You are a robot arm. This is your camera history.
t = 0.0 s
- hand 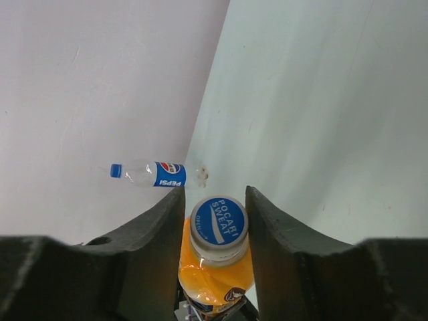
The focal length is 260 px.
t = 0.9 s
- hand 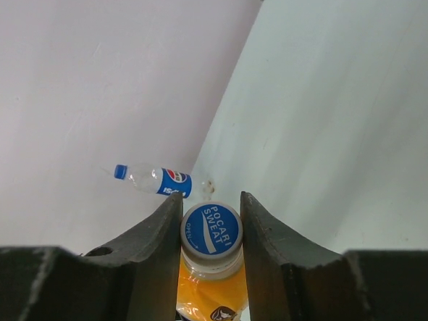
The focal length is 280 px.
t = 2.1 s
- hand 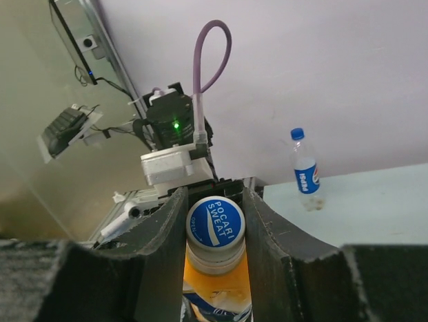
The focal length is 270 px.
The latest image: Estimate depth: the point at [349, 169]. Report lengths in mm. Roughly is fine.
865
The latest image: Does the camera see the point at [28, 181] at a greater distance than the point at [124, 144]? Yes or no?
yes
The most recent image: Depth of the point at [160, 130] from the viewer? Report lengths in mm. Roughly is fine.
302
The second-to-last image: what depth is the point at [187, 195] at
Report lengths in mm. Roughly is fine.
659
